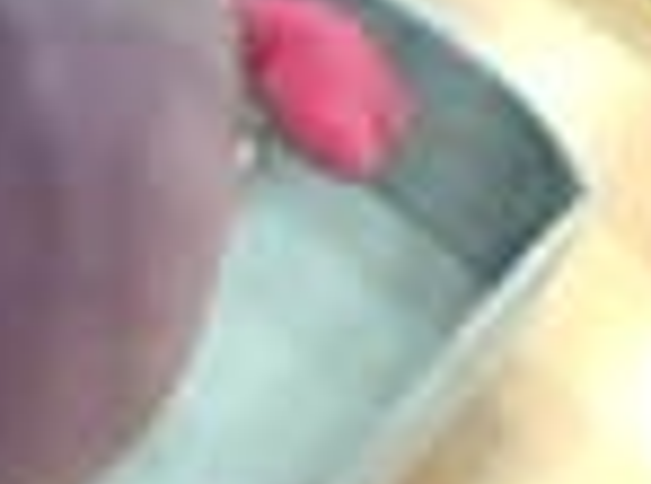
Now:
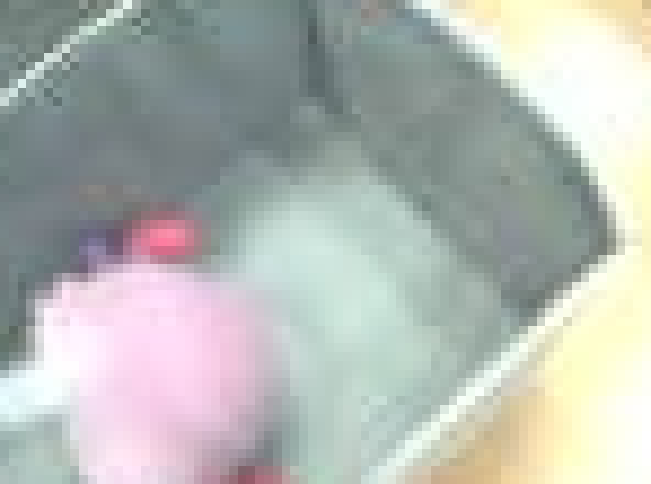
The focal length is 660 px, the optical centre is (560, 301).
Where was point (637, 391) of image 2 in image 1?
[619, 358]
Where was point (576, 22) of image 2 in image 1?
out of view
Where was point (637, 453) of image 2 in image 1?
[625, 421]
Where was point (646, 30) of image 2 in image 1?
out of view
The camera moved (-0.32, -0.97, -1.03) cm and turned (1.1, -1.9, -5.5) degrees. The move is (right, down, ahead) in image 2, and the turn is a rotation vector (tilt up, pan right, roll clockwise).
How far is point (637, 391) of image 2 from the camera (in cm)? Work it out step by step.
In image 1: (619, 358)
Lens distortion: small
Without the rotation = (619, 358) rotated by (-1.1, 1.9, 5.5) degrees = (635, 377)
Shift in y = 377 - 391 = -14 px
Pixels from centre = 377 - 301 = 76 px
Depth = (focal length · move down - pixels from centre · move ahead) / shift = (660 · (-0.97) - 76 · (-1.03)) / (-14) = (-640.2 - (-78.28)) / (-14) = -561.92 / (-14) = 40.1 cm
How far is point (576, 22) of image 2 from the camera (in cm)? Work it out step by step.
In image 1: out of view, so can't triangulate
Depth ≈ 47.4 cm
